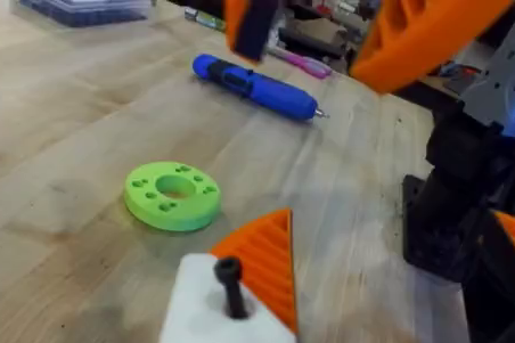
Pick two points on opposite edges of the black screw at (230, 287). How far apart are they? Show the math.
True size ≈ 2.2 cm
Edges: (225, 257), (235, 318)
Apparent size = √((235 − 225)² + (318 − 257)²) = 62 px
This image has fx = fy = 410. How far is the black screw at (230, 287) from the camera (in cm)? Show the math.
Depth = focal length × true size / apparent size = 410 × 2.2 / 62 = 14.5 cm
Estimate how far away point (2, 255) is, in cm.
29.8
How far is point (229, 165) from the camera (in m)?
0.492
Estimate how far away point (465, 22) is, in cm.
13.1
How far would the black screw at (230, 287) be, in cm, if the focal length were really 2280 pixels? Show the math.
Depth = focal length × true size / apparent size = 2280 × 2.2 / 62 = 80.9 cm
